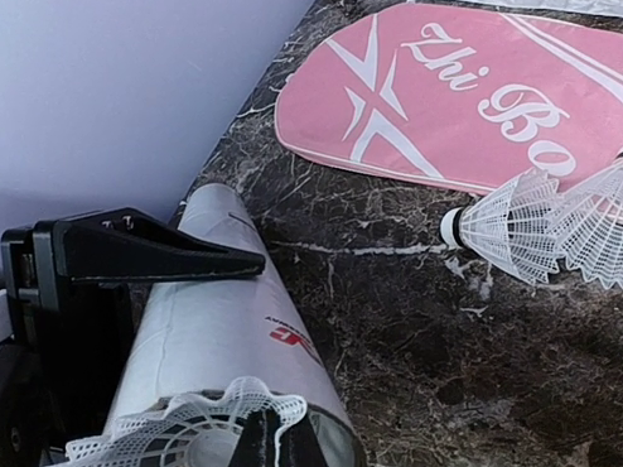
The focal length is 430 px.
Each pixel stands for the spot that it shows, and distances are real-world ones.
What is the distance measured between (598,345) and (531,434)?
0.186 ft

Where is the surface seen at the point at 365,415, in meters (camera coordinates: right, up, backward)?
(0.035, -0.115, -0.258)

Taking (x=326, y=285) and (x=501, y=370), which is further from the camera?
(x=326, y=285)

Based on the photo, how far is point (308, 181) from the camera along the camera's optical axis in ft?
1.416

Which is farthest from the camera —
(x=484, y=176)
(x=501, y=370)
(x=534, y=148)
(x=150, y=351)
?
(x=484, y=176)

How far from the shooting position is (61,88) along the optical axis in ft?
1.706

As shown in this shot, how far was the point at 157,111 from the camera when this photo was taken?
617mm

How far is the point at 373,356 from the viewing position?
27.8cm

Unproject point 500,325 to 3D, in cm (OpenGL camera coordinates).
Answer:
(10.9, -5.3, -23.2)

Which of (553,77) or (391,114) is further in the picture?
(391,114)

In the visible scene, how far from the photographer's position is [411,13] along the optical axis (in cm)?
41.7

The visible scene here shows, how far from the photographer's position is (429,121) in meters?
0.350

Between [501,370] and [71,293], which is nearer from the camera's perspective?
[71,293]

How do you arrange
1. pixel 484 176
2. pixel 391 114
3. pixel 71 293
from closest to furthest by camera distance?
pixel 71 293, pixel 484 176, pixel 391 114

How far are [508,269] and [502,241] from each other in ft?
0.056

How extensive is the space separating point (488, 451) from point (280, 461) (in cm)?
17.3

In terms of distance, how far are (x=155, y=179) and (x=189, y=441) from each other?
23.03 inches

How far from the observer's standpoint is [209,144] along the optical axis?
68.1 cm

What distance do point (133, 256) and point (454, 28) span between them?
36.1 cm

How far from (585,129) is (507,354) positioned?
149 mm

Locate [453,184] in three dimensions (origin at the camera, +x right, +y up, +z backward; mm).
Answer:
(101, 33, -295)

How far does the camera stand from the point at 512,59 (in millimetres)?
309

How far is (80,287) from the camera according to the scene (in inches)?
6.07
